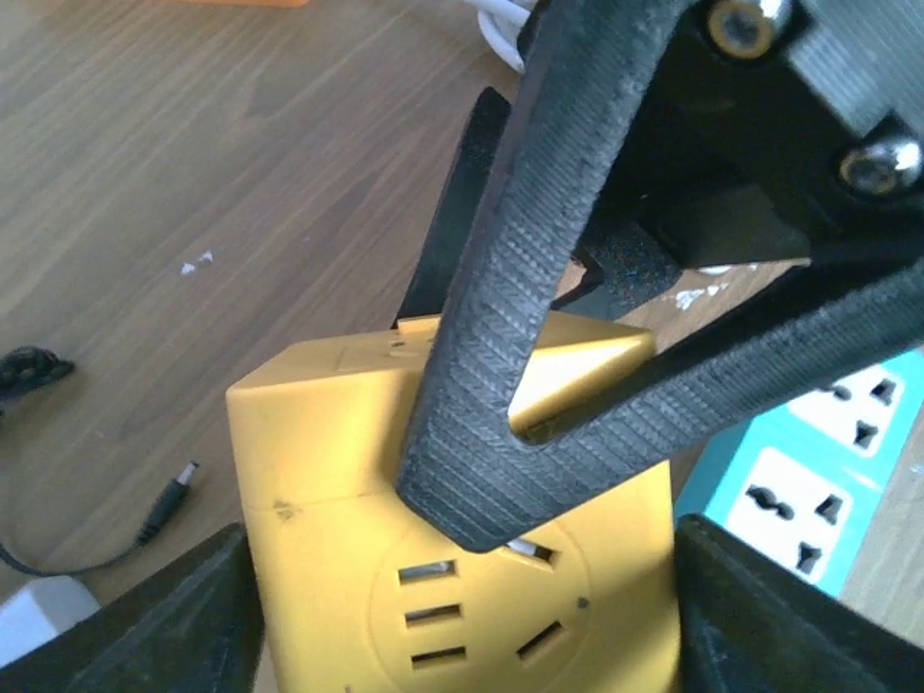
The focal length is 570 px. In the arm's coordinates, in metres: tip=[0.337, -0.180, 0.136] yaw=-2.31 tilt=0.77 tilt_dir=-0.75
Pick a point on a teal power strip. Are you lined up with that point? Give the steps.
Teal power strip: at (794, 480)
Spot straight below the gripper: (464, 555)
Offset right in the picture ≈ 0.114 m
Offset up in the picture ≈ 0.022 m
Picture right, in the arm's axes = (cos(yaw), sin(yaw)) = (cos(-2.31), sin(-2.31)) = (-0.674, -0.739)
Picture up, in the arm's axes = (-sin(yaw), cos(yaw)) = (0.739, -0.674)
Move = offset right × picture right + offset up × picture up = 0.114 × (-0.674, -0.739) + 0.022 × (0.739, -0.674) = (-0.061, -0.099) m
New position = tip + move = (0.337, -0.180) + (-0.061, -0.099) = (0.276, -0.279) m
Distance to move = √((-0.061)² + (-0.099)²) = 0.116 m
Lined up (within 0.02 m)? 0.116 ≥ 0.02, so no
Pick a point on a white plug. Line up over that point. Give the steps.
White plug: at (790, 513)
Spot straight below the gripper: (464, 555)
Offset right in the picture ≈ 0.112 m
Offset up in the picture ≈ 0.010 m
Picture right, in the arm's axes = (cos(yaw), sin(yaw)) = (cos(-2.31), sin(-2.31)) = (-0.674, -0.739)
Picture up, in the arm's axes = (-sin(yaw), cos(yaw)) = (0.739, -0.674)
Move = offset right × picture right + offset up × picture up = 0.112 × (-0.674, -0.739) + 0.010 × (0.739, -0.674) = (-0.068, -0.090) m
New position = tip + move = (0.337, -0.180) + (-0.068, -0.090) = (0.269, -0.270) m
Distance to move = √((-0.068)² + (-0.090)²) = 0.113 m
Lined up already (within 0.02 m)? 0.113 ≥ 0.02, so no
